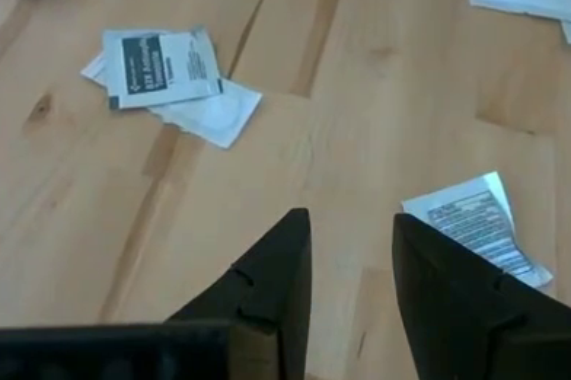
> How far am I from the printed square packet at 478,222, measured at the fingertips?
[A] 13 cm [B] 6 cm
[A] 13 cm
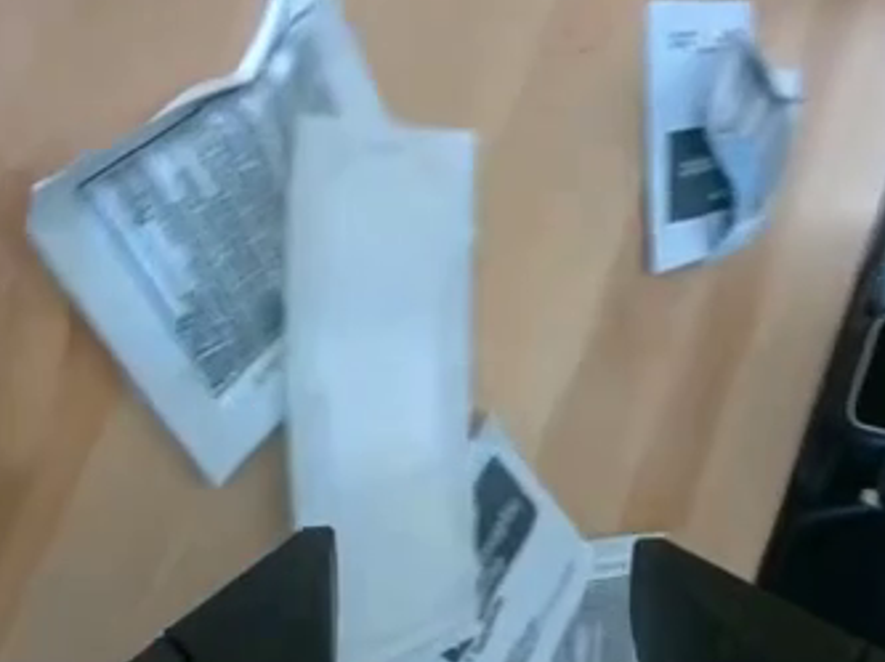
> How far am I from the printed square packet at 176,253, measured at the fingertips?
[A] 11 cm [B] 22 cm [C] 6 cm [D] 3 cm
[C] 6 cm
